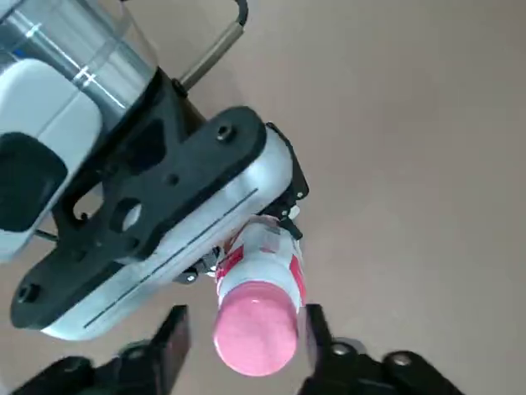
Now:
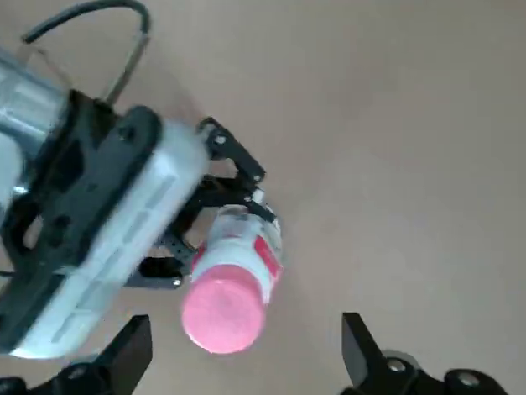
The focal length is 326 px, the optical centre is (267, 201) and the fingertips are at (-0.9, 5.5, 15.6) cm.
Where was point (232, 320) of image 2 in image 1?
[264, 343]
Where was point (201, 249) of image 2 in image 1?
[235, 256]
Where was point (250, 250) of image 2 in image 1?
[286, 270]
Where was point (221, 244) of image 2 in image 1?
[257, 257]
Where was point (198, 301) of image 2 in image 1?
[233, 316]
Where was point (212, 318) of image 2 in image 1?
[246, 338]
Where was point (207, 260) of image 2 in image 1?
[242, 272]
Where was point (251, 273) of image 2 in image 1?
[287, 296]
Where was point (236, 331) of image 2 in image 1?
[266, 355]
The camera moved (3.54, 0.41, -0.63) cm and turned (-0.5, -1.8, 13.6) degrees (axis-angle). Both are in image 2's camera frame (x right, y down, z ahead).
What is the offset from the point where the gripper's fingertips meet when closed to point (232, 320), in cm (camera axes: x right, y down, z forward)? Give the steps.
In image 1: (264, 343)
Lens distortion: small
Corrected for the turn = (264, 343) rotated by (0.5, 1.8, -13.6) degrees = (307, 335)
Disparity in x = 307 - 232 = 75 px
Pixels from centre = 307 - 267 = 40 px
Depth = (focal length × move right - pixels from centre × move ahead) / disparity = (326 × 3.54 - 40 × (-0.63)) / 75 = (1154.04 - (-25.2)) / 75 = 1179.24 / 75 = 15.7 cm
Right of the camera = (x - centre x) × depth / focal length = (232 - 267) × 15.7 / 326 = -1.7 cm
Down from the camera = (y - centre y) × depth / focal length = (320 - 201) × 15.7 / 326 = 5.7 cm
Offset = (right, down, depth) - fingertips = (-1.7, 5.7, 15.7) - (-0.9, 5.5, 15.6) = (-0.8, 0.2, 0.1) cm
Between the fingers? yes
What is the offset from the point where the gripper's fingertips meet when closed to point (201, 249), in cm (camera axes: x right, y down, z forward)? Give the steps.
In image 1: (235, 256)
Lens distortion: small
Corrected for the turn = (235, 256) rotated by (0.5, 1.8, -13.6) degrees = (259, 258)
Disparity in x = 259 - 201 = 58 px
Pixels from centre = 259 - 267 = -8 px
Depth = (focal length × move right - pixels from centre × move ahead) / disparity = (326 × 3.54 - (-8) × (-0.63)) / 58 = (1154.04 - 5.04) / 58 = 1149 / 58 = 19.8 cm
Right of the camera = (x - centre x) × depth / focal length = (201 - 267) × 19.8 / 326 = -4.0 cm
Down from the camera = (y - centre y) × depth / focal length = (249 - 201) × 19.8 / 326 = 2.9 cm
Offset = (right, down, depth) - fingertips = (-4.0, 2.9, 19.8) - (-0.9, 5.5, 15.6) = (-3.1, -2.6, 4.2) cm
Between the fingers? no
